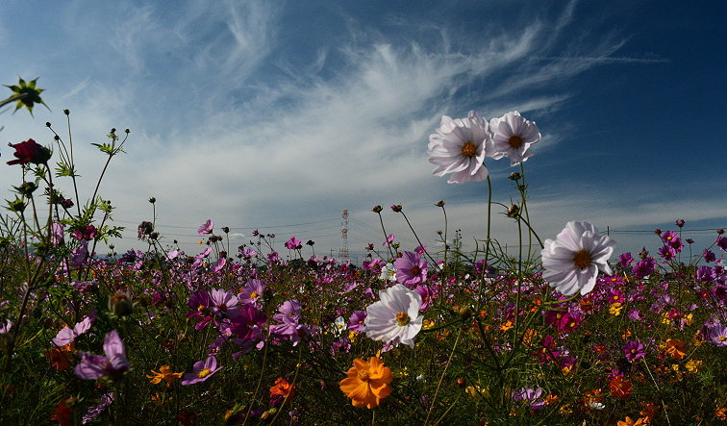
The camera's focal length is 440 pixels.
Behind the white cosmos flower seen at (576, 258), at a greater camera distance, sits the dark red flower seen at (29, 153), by 0.081 m.
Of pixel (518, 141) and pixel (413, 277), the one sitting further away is pixel (413, 277).
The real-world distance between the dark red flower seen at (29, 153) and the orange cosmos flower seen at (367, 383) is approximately 0.544 m.
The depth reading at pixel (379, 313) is 0.593 m.
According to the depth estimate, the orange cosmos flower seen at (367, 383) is 0.547 m from the camera.
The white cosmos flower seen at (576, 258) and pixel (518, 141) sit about 0.174 m from each other.
